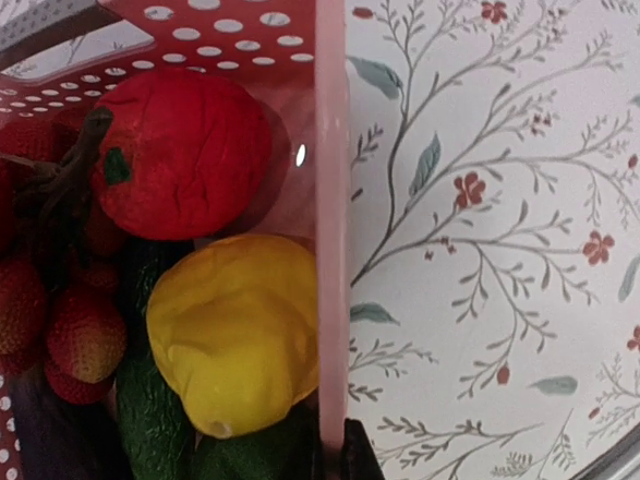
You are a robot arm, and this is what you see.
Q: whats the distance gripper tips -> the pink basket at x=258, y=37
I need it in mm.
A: The distance from the fingertips to the pink basket at x=258, y=37 is 117 mm.
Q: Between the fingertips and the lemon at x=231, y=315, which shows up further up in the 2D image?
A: In the 2D image, the lemon at x=231, y=315 appears further up.
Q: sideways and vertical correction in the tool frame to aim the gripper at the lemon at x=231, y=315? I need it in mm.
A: The sideways and vertical offset from the gripper's axis to the lemon at x=231, y=315 is 28 mm to the left and 26 mm up.
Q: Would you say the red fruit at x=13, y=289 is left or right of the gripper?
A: The red fruit at x=13, y=289 lies to the gripper's left.
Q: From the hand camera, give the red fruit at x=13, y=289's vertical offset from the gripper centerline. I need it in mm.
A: To line the gripper up with the red fruit at x=13, y=289 in its own frame, it must move 38 mm up.
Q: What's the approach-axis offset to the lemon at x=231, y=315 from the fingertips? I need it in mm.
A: The forward distance from the fingertips along the approach axis to the lemon at x=231, y=315 is 21 mm.
